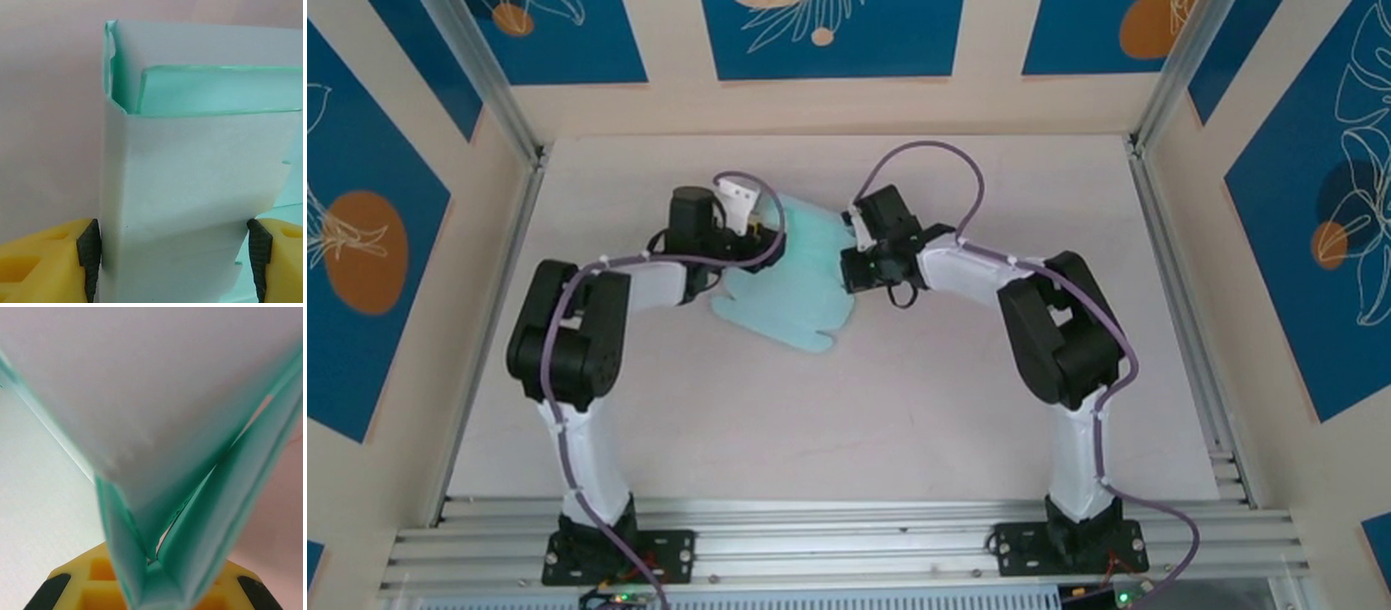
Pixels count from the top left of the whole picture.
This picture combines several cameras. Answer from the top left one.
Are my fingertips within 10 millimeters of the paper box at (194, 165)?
No.
